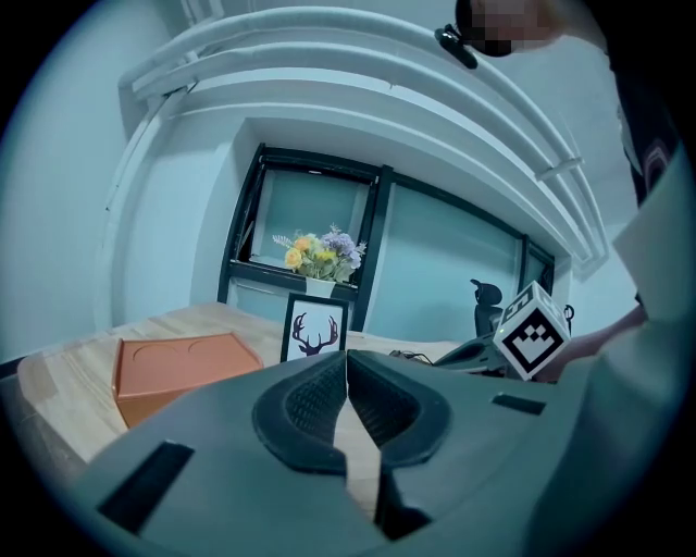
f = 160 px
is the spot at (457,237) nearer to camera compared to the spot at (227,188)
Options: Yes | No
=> No
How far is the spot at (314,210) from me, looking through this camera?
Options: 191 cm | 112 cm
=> 112 cm
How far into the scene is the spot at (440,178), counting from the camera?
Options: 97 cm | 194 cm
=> 97 cm
